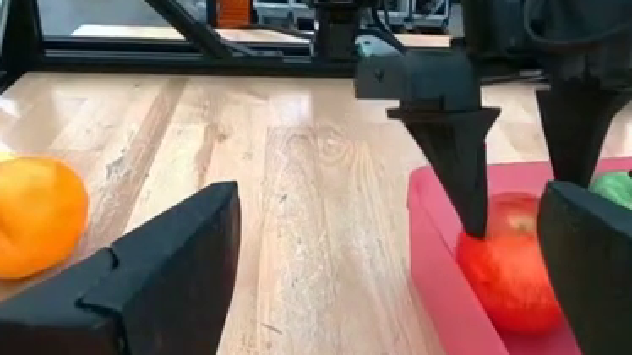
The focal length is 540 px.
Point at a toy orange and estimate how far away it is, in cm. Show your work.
Pixel: (17, 212)
Edge pixels: (19, 158), (19, 278)
Span in the image = 278 − 158 = 120 px
True span ≈ 7.0 cm
Depth = focal length × true span / span in the image = 540 × 7.0 / 120 = 31.5 cm
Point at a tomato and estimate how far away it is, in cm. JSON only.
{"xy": [502, 264], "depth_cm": 28.0}
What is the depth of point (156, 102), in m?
0.58
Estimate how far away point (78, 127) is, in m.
0.52
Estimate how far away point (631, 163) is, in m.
0.37
